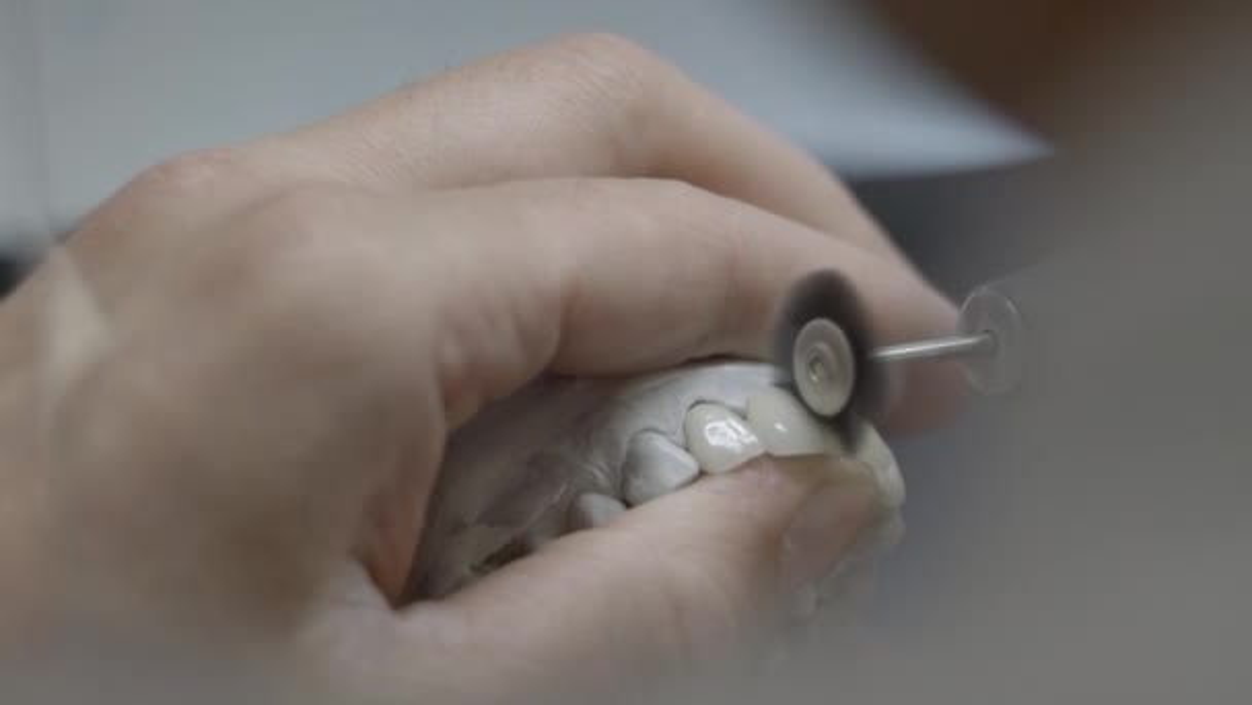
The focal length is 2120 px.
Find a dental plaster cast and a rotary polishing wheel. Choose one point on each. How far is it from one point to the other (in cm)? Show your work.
Dental plaster cast: pixel (620, 462), depth ≈ 24.1 cm
Rotary polishing wheel: pixel (867, 372), depth ≈ 23.3 cm
Difference in the image plane ≈ 2.9 cm
Depth difference = 24.1 − 23.3 = 0.8 cm
Straight-line distance = √(difference in the image plane² + depth difference²) = √(2.9² + 0.8²) = 3.0 cm
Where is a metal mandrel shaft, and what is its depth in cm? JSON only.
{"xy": [935, 349], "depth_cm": 23.9}
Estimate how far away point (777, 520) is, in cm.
23.6
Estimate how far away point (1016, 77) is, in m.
0.321
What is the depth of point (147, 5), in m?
0.344
